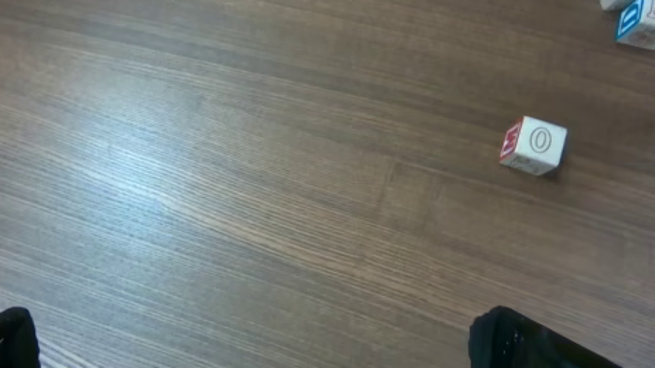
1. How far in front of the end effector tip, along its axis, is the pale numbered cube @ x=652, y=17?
28.7 centimeters
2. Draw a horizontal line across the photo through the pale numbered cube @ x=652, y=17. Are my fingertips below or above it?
Below
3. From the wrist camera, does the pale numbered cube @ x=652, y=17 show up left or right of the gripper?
Right
